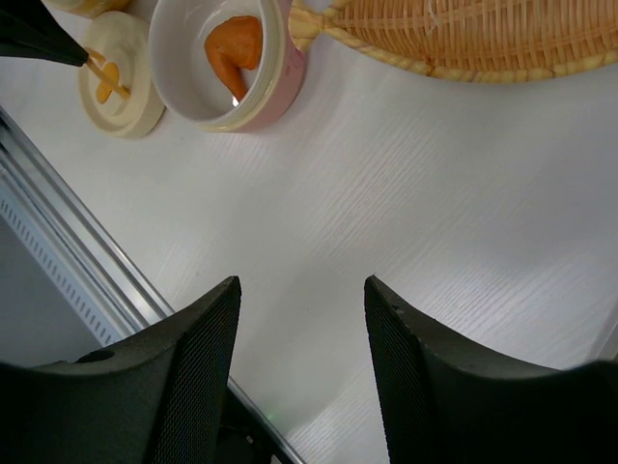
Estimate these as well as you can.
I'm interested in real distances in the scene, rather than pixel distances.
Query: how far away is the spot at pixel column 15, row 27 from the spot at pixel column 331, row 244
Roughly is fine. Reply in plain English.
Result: The estimated distance from the spot at pixel column 15, row 27 to the spot at pixel column 331, row 244 is 0.27 m.
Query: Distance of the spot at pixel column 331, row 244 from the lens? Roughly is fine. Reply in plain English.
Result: The camera is separated from the spot at pixel column 331, row 244 by 0.31 m.
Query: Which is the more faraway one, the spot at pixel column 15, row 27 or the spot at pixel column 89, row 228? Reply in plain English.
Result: Given the spot at pixel column 15, row 27 and the spot at pixel column 89, row 228, the farther one from the lens is the spot at pixel column 89, row 228.
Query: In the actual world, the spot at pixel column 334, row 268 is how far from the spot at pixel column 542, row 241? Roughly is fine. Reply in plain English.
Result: The spot at pixel column 334, row 268 and the spot at pixel column 542, row 241 sit about 0.15 m from each other.
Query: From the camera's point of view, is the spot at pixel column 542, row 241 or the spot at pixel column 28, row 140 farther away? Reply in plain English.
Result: Of the spot at pixel column 28, row 140 and the spot at pixel column 542, row 241, the one with the larger depth is the spot at pixel column 28, row 140.
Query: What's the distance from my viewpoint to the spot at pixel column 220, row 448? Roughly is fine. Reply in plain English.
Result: The photo places the spot at pixel column 220, row 448 at a depth of 0.34 m.
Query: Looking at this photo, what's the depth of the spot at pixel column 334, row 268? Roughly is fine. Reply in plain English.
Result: The spot at pixel column 334, row 268 lies at roughly 0.31 m from the camera.
